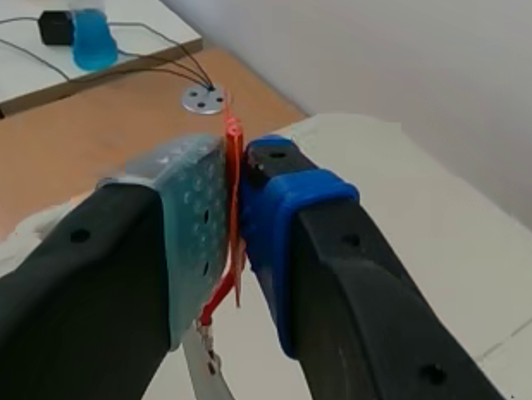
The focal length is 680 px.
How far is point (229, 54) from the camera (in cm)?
110.6
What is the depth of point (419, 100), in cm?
79.5
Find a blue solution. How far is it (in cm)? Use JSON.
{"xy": [93, 42], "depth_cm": 103.5}
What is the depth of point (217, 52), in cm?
111.0
